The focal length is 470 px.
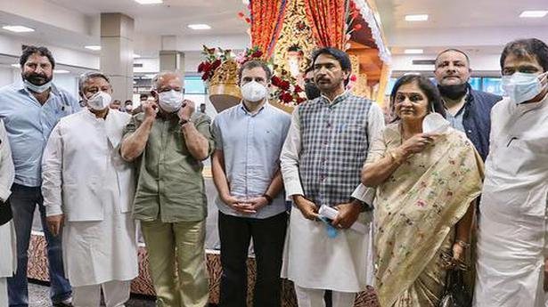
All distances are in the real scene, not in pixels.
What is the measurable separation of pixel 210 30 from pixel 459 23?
565 cm

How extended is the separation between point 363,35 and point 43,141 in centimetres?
576

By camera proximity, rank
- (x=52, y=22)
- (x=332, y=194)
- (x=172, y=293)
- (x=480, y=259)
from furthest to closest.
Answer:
(x=52, y=22) > (x=172, y=293) > (x=332, y=194) > (x=480, y=259)

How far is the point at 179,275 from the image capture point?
8.40 ft

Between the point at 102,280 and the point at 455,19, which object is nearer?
the point at 102,280

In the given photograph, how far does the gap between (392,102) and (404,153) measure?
27 centimetres

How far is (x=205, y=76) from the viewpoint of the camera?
4242mm

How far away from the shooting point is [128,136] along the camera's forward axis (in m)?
2.50

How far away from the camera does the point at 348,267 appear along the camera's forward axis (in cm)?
219

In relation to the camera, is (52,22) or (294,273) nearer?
(294,273)

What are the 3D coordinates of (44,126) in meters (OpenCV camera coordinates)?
(-1.39, -0.16, 2.87)

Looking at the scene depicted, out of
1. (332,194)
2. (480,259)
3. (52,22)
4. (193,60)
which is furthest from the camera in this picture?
(193,60)

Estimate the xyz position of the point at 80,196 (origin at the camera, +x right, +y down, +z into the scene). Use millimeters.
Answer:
(-1025, 227, 2512)

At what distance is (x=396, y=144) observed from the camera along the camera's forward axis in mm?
2012

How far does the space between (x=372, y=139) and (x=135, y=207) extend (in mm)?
1268

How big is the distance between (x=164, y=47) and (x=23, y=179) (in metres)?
10.3

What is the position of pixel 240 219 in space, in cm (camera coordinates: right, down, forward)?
(-18, 35, 249)

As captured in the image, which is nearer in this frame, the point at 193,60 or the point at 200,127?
the point at 200,127

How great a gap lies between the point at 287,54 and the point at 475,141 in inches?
126

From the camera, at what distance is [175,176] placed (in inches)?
97.3

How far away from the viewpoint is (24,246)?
2.90 m

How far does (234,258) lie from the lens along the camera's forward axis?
8.23 ft

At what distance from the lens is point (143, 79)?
18.4 metres
